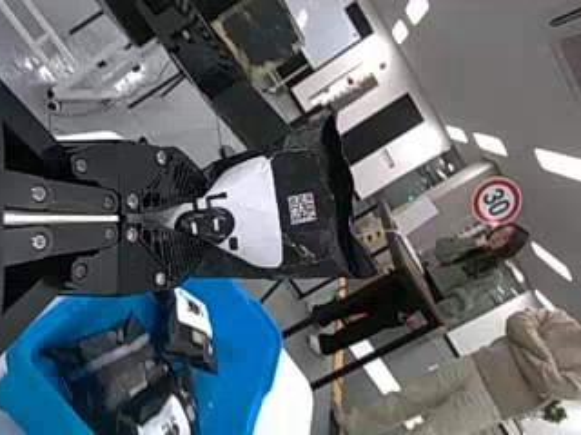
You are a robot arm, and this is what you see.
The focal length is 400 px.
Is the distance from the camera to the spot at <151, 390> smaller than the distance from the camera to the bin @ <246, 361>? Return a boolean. True
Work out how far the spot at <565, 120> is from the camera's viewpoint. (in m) 3.20 m
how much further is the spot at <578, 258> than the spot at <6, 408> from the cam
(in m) 4.03 m
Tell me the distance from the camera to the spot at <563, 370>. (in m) 1.93 m
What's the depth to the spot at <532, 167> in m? 4.24 m
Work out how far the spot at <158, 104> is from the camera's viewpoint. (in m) 2.90 m
